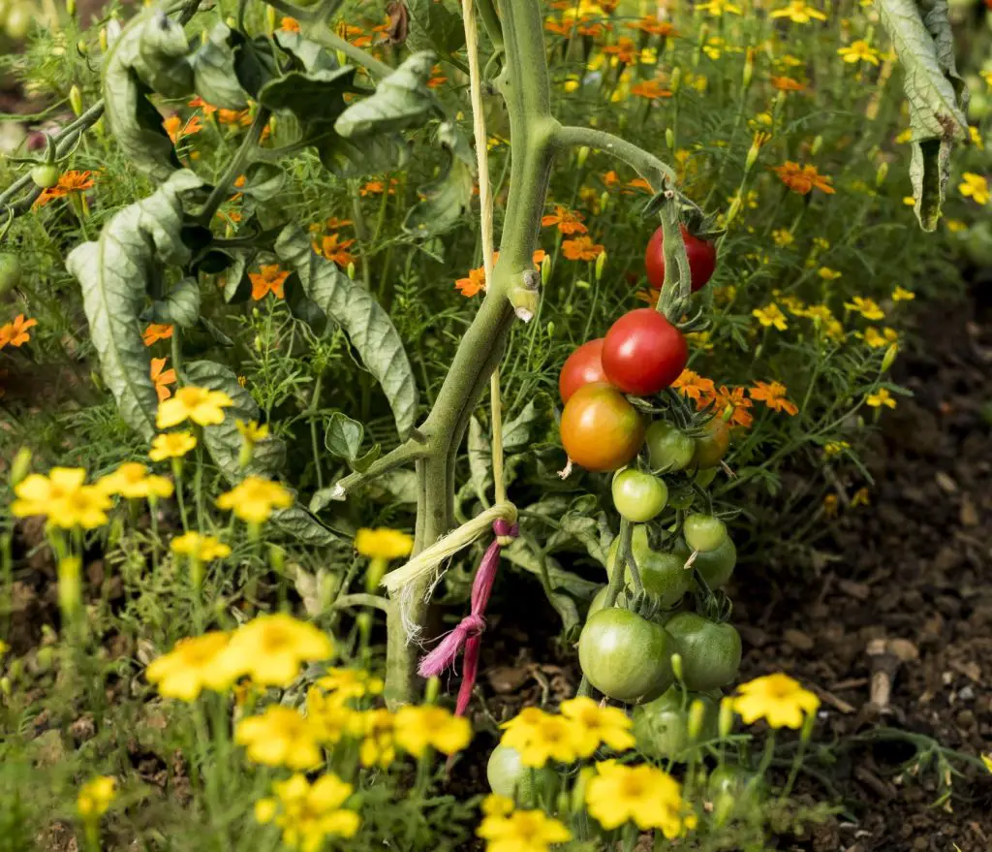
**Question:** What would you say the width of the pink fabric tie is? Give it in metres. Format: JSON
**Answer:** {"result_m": 0.013}

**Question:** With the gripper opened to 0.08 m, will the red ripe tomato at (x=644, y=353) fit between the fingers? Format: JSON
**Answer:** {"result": true}

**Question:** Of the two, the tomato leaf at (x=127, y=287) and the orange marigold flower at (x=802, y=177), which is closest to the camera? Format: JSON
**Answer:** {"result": "tomato leaf"}

